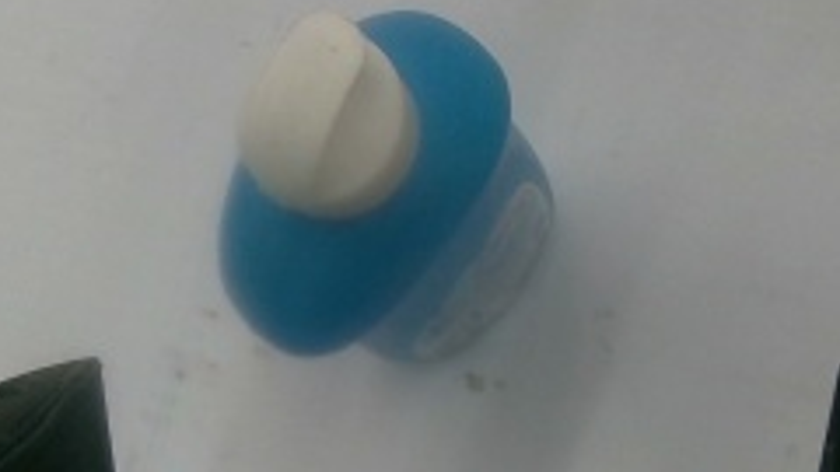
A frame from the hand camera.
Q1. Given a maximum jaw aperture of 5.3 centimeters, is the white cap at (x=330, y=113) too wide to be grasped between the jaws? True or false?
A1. False

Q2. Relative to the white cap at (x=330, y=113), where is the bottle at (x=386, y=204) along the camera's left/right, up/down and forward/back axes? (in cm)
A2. 0.9 centimeters to the right, 1.2 centimeters down and 1.8 centimeters forward

